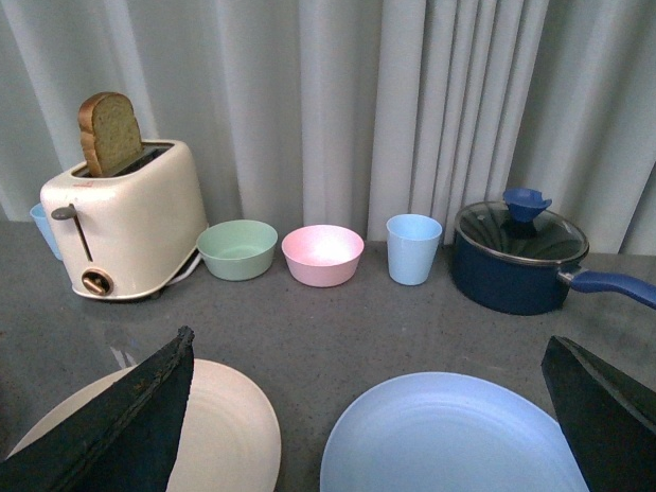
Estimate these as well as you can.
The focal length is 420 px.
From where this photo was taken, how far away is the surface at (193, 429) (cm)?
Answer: Along the camera's viewing axis, the surface at (193, 429) is 38.1 centimetres out.
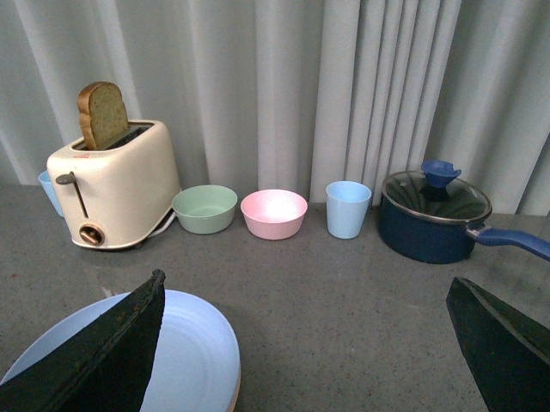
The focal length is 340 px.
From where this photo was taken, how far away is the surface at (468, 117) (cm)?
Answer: Along the camera's viewing axis, the surface at (468, 117) is 59.4 centimetres out.
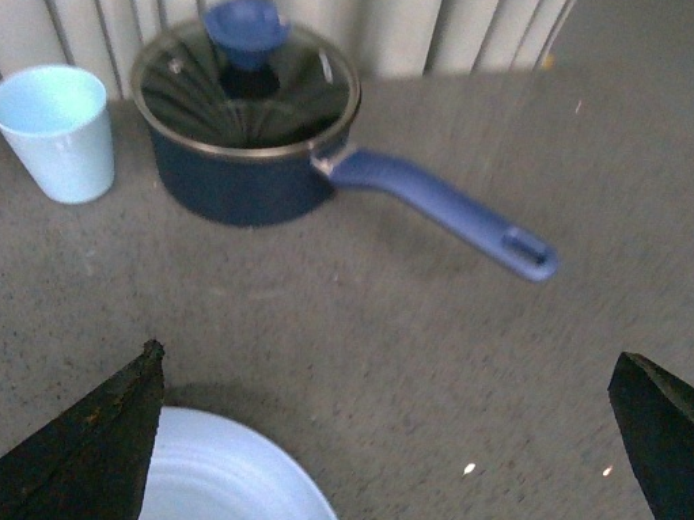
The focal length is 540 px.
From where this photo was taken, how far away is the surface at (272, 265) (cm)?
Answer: Along the camera's viewing axis, the surface at (272, 265) is 41.2 centimetres out.
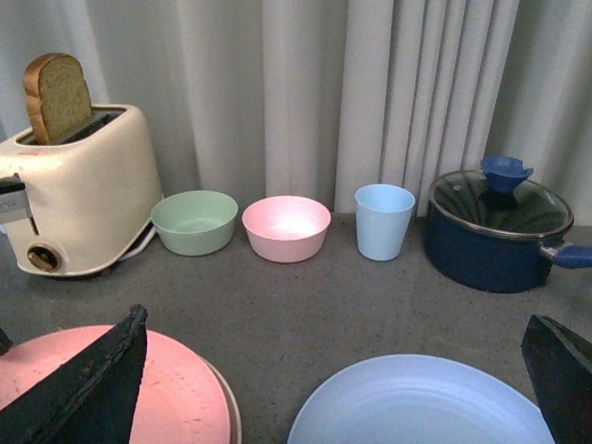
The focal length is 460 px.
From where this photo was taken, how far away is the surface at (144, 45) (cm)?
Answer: Along the camera's viewing axis, the surface at (144, 45) is 63.7 centimetres out.
